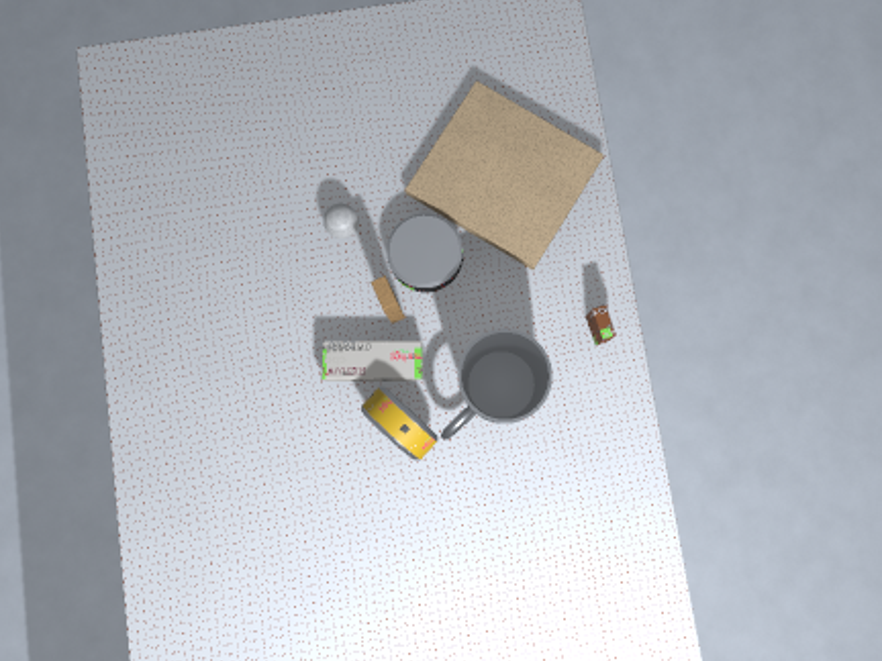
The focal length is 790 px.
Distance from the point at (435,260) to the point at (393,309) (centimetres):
9
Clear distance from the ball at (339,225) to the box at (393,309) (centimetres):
8
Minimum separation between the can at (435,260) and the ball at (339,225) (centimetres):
4
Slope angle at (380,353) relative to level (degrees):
0
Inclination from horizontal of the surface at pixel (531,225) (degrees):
0
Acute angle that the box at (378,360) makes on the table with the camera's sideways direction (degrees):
0
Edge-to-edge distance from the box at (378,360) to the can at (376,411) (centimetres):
1
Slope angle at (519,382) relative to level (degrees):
0
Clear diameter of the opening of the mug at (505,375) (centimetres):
9
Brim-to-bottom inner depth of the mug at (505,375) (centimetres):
11
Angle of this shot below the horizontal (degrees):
81
